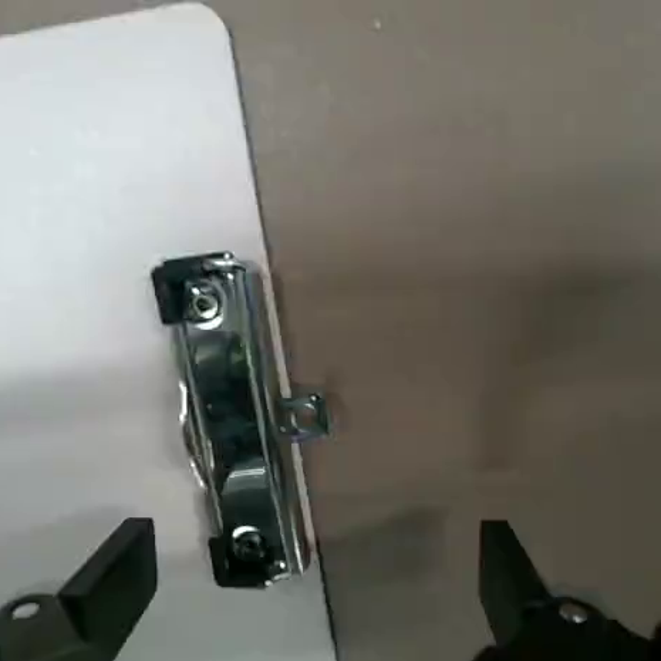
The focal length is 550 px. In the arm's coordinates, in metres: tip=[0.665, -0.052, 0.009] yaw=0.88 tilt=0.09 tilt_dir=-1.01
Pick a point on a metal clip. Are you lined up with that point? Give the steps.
Metal clip: at (242, 430)
Spot straight below the gripper: (324, 512)
Offset right in the picture ~ -0.020 m
Offset up in the picture ~ 0.030 m
Picture right, in the arm's axes = (cos(yaw), sin(yaw)) = (cos(0.88), sin(0.88)) = (0.637, 0.771)
Picture up, in the arm's axes = (-sin(yaw), cos(yaw)) = (-0.771, 0.637)
Move = offset right * picture right + offset up * picture up = -0.020 * (0.637, 0.771) + 0.030 * (-0.771, 0.637) = (-0.036, 0.004) m
Target = tip + move = (0.665, -0.052) + (-0.036, 0.004) = (0.629, -0.048) m
Distance to move = sqrt((-0.036)**2 + 0.004**2) = 0.036 m
Lined up (within 0.02 m)? 0.036 >= 0.02, so no
